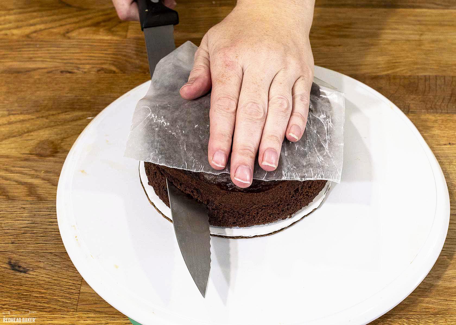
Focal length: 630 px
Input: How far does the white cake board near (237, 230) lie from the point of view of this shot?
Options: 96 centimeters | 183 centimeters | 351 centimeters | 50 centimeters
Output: 50 centimeters
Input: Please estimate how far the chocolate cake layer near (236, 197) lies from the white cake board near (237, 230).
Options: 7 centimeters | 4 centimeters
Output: 4 centimeters
